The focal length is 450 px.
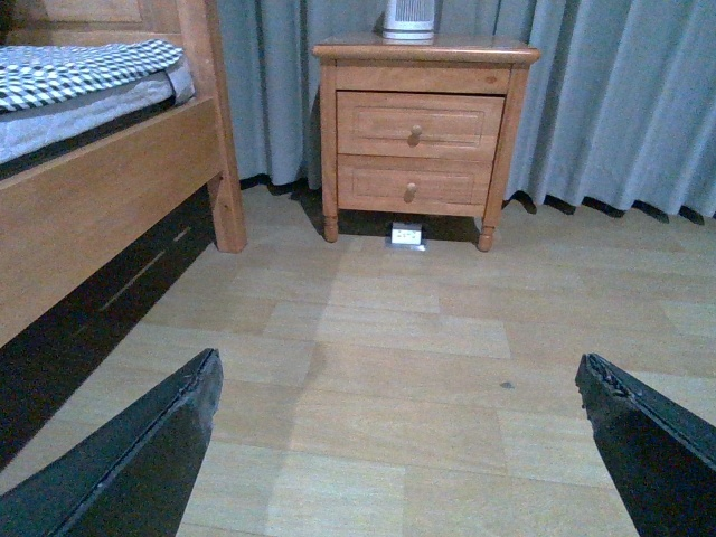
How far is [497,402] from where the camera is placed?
748 millimetres

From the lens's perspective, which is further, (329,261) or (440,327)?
(329,261)

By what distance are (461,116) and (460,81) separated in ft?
0.250

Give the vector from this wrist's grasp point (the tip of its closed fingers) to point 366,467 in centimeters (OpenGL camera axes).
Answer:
(0.4, -25.5, -53.8)

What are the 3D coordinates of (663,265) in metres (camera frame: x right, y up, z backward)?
(0.792, 0.024, -1.144)

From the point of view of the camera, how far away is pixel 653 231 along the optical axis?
131.4 centimetres

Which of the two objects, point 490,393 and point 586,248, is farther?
point 586,248

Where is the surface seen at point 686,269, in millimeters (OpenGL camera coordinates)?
(839, 15, -1129)

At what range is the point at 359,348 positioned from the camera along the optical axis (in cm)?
86.5

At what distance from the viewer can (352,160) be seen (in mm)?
1073

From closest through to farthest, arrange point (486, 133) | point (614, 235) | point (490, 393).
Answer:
point (490, 393) < point (486, 133) < point (614, 235)

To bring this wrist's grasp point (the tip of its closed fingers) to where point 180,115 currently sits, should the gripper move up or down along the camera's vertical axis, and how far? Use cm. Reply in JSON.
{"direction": "up", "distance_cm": 30.6}

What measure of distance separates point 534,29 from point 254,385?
1034 millimetres

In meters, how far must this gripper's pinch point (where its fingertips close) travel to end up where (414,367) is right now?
0.740

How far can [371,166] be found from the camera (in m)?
1.075

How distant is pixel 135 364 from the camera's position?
0.806m

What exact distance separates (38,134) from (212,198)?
502mm

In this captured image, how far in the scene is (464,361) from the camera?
833 mm

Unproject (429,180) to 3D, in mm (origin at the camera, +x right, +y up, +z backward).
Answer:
(172, 227, -1078)

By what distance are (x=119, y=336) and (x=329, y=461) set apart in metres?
0.502

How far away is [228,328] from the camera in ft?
2.986

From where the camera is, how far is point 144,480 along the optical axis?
2.83 inches

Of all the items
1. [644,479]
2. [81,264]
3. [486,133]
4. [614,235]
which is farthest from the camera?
[614,235]

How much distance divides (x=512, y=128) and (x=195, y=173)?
67.9 cm

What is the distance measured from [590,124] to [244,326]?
1.048 m

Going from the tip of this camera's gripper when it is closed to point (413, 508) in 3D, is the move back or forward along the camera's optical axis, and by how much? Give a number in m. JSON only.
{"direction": "forward", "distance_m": 0.486}

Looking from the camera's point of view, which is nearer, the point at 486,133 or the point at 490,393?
the point at 490,393
